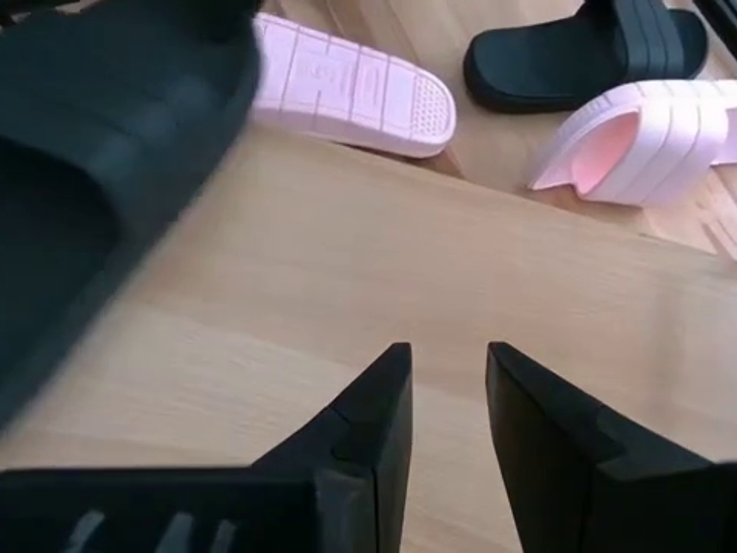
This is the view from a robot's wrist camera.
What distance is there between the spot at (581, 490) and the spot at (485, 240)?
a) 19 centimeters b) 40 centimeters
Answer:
a
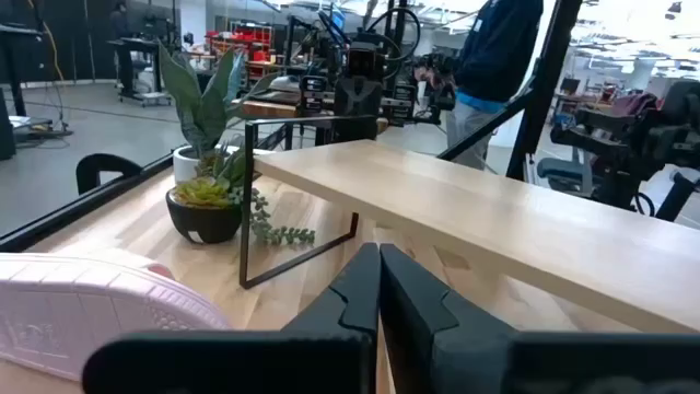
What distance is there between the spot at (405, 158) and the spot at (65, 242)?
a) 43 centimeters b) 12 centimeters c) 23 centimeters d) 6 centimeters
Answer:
a
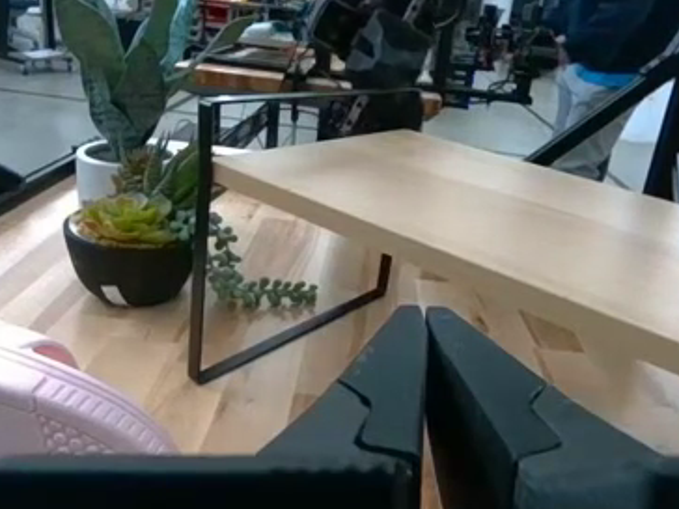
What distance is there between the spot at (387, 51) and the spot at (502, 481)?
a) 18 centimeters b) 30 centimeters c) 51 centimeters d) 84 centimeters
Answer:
c
